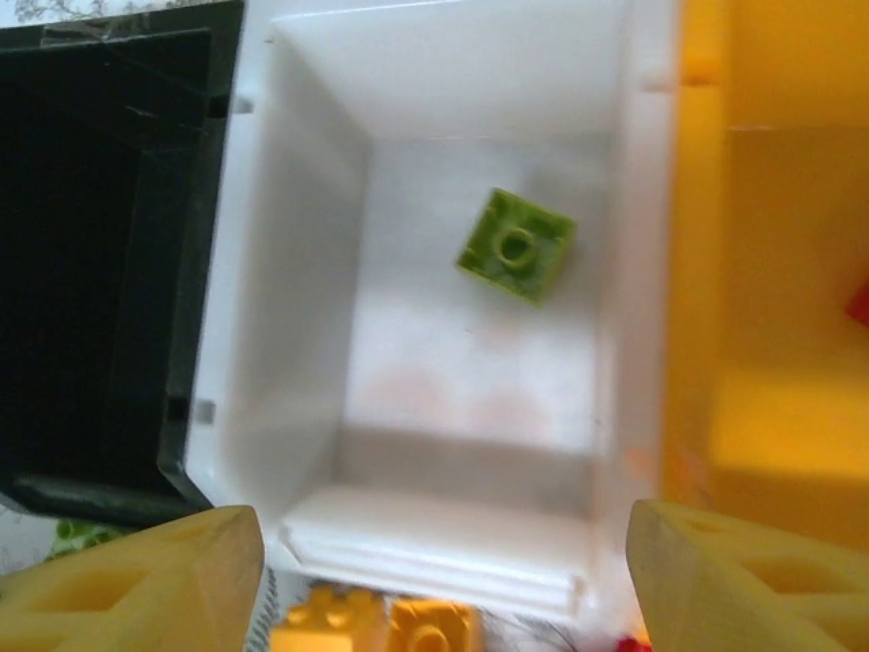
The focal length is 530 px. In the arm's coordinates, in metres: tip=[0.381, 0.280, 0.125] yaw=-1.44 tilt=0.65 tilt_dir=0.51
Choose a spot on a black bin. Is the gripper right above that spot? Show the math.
Black bin: pixel (109, 272)
Spot straight below the gripper: (520, 465)
Error right in the image ~ -0.184 m
Error up in the image ~ 0.086 m
Image right, in the arm's axes = (cos(yaw), sin(yaw)) = (cos(-1.44), sin(-1.44)) = (0.130, -0.991)
Image up, in the arm's axes = (-sin(yaw), cos(yaw)) = (0.991, 0.130)
Move = error right * image right + error up * image up = -0.184 * (0.130, -0.991) + 0.086 * (0.991, 0.130) = (0.061, 0.194) m
Goal = tip + move = (0.381, 0.280) + (0.061, 0.194) = (0.442, 0.474) m
Length of the move = sqrt(0.061**2 + 0.194**2) = 0.203 m
Lined up (within 0.02 m)? 0.203 >= 0.02, so no
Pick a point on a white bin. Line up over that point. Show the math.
White bin: pixel (299, 272)
Spot straight below the gripper: (520, 465)
Error right in the image ~ -0.064 m
Error up in the image ~ 0.066 m
Image right, in the arm's axes = (cos(yaw), sin(yaw)) = (cos(-1.44), sin(-1.44)) = (0.130, -0.991)
Image up, in the arm's axes = (-sin(yaw), cos(yaw)) = (0.991, 0.130)
Move = error right * image right + error up * image up = -0.064 * (0.130, -0.991) + 0.066 * (0.991, 0.130) = (0.057, 0.072) m
Goal = tip + move = (0.381, 0.280) + (0.057, 0.072) = (0.438, 0.352) m
Length of the move = sqrt(0.057**2 + 0.072**2) = 0.092 m
Already lined up (within 0.02 m)? 0.092 >= 0.02, so no
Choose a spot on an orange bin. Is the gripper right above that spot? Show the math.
Orange bin: pixel (774, 177)
Spot straight below the gripper: (520, 465)
Error right in the image ~ 0.093 m
Error up in the image ~ 0.099 m
Image right, in the arm's axes = (cos(yaw), sin(yaw)) = (cos(-1.44), sin(-1.44)) = (0.130, -0.991)
Image up, in the arm's axes = (-sin(yaw), cos(yaw)) = (0.991, 0.130)
Move = error right * image right + error up * image up = 0.093 * (0.130, -0.991) + 0.099 * (0.991, 0.130) = (0.110, -0.079) m
Goal = tip + move = (0.381, 0.280) + (0.110, -0.079) = (0.491, 0.201) m
Length of the move = sqrt(0.110**2 + (-0.079)**2) = 0.135 m
Lined up (within 0.02 m)? 0.135 >= 0.02, so no
